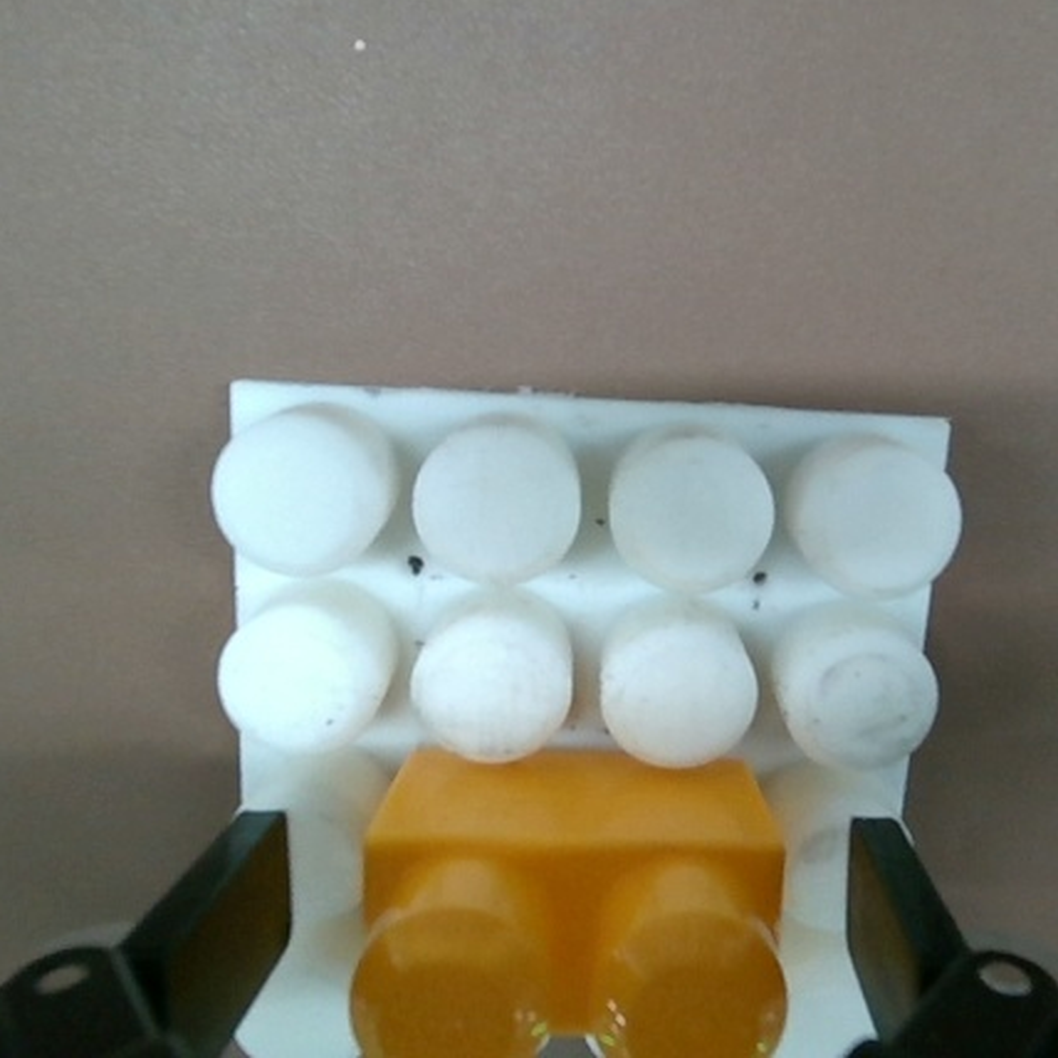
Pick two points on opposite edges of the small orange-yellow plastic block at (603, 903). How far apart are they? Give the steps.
Physical size ≈ 6.2 cm
Edges: (364, 903), (779, 903)
Size in the image = 779 - 364 = 415 px
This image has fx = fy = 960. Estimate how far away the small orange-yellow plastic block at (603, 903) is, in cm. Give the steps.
Depth = focal length * physical size / size in the image = 960 * 6.2 / 415 = 14.3 cm
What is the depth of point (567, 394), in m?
0.174
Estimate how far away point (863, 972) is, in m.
0.139
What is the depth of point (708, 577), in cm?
16.2
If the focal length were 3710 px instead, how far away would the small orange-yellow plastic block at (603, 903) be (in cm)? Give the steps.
Depth = focal length * physical size / size in the image = 3710 * 6.2 / 415 = 55.4 cm
